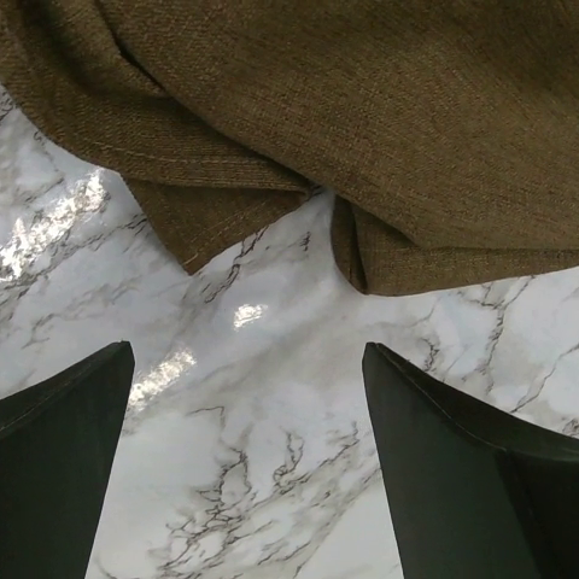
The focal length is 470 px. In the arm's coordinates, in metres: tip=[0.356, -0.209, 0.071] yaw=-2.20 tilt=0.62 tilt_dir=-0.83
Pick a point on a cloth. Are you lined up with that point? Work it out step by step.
Cloth: pixel (475, 129)
Spot straight below the gripper: (233, 306)
Error right in the picture ≈ 0.086 m
Error up in the picture ≈ 0.070 m
Picture right, in the arm's axes = (cos(yaw), sin(yaw)) = (cos(-2.20), sin(-2.20)) = (-0.589, -0.808)
Picture up, in the arm's axes = (-sin(yaw), cos(yaw)) = (0.808, -0.589)
Move = error right * picture right + error up * picture up = 0.086 * (-0.589, -0.808) + 0.070 * (0.808, -0.589) = (0.006, -0.111) m
Goal = tip + move = (0.356, -0.209) + (0.006, -0.111) = (0.362, -0.320) m
Distance to move = sqrt(0.006^2 + (-0.111)^2) = 0.111 m
Lined up (within 0.02 m)? 0.111 >= 0.02, so no
